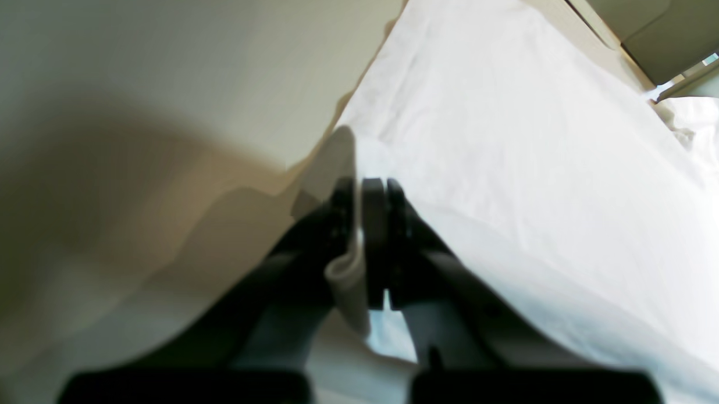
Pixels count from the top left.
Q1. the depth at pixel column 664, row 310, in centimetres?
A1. 29.1cm

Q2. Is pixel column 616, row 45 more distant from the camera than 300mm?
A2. yes

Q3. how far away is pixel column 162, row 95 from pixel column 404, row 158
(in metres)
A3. 0.151m

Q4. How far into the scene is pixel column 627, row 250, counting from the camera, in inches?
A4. 11.9in

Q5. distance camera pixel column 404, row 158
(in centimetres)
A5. 22.6cm

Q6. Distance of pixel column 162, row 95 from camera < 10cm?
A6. no

